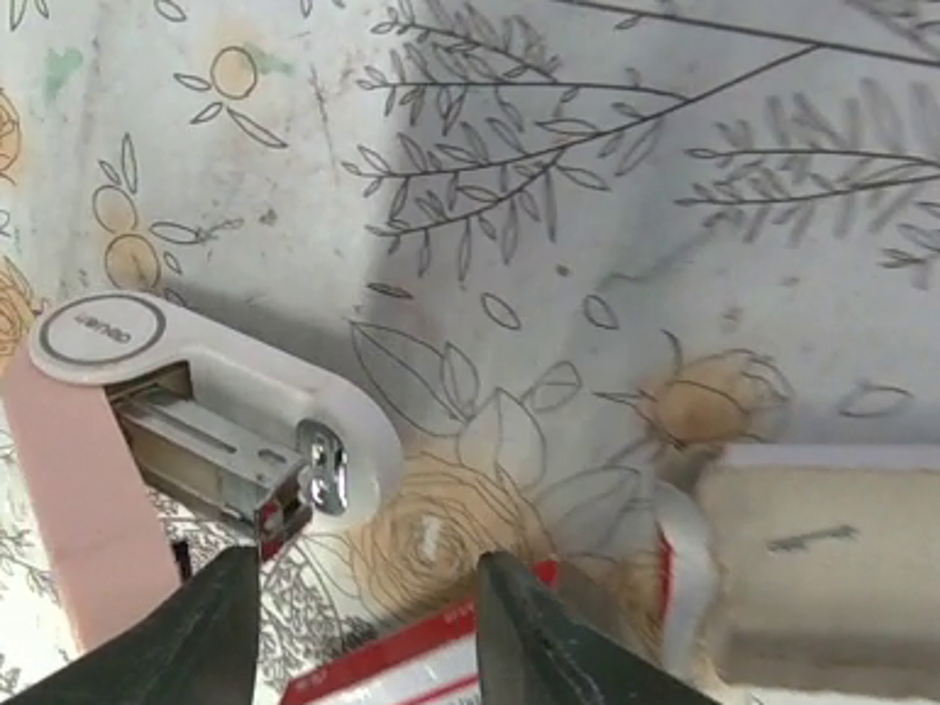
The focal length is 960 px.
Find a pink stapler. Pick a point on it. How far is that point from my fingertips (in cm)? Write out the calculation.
Where the fingertips would meet: pixel (365, 574), depth ~ 14.9 cm
Pink stapler: pixel (130, 393), depth ~ 15.9 cm
Forward = object depth - fingertip depth = 15.9 - 14.9 = 1.0 cm
Right of the fingertips ~ -3.9 cm
Down from the fingertips ~ -2.9 cm
Total distance = sqrt(forward**2 + right**2 + down**2) = sqrt(1.0**2 + (-3.9)**2 + (-2.9)**2) = 5.0 cm
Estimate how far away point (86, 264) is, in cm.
18.2
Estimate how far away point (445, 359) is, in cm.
15.7
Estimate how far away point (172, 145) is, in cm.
16.2
